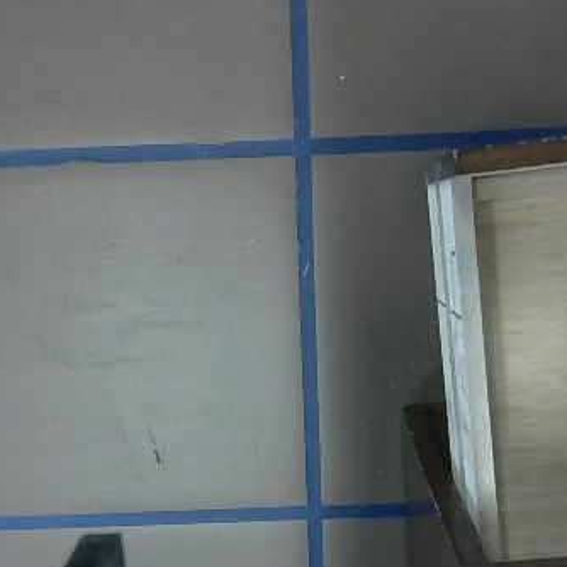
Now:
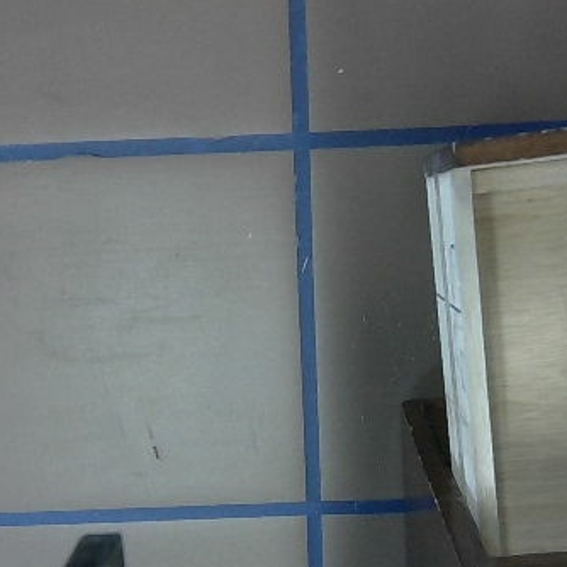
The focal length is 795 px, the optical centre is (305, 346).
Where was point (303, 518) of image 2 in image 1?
[303, 522]
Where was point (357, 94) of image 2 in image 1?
[358, 100]
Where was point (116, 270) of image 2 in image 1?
[118, 275]
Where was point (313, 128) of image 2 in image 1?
[314, 134]
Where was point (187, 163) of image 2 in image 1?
[189, 169]
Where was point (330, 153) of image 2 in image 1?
[331, 159]
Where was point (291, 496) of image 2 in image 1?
[292, 500]
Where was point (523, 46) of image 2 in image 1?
[524, 53]
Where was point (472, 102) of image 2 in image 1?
[473, 109]
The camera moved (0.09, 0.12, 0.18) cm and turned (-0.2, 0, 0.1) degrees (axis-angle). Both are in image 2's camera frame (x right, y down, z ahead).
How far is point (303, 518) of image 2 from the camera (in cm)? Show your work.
Same point in image 1: (303, 522)
Lens distortion: small
Without the rotation = (303, 522) rotated by (0.2, 0, -0.1) degrees = (303, 519)
Shift in y = 519 - 518 = 1 px, too small to triangulate
Depth: about 52.9 cm
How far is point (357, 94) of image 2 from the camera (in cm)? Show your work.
Same point in image 1: (358, 100)
Lens distortion: small
Without the rotation = (358, 100) rotated by (0.2, 0, -0.1) degrees = (358, 97)
Shift in y = 97 - 94 = 3 px, too small to triangulate
Depth: about 46.3 cm
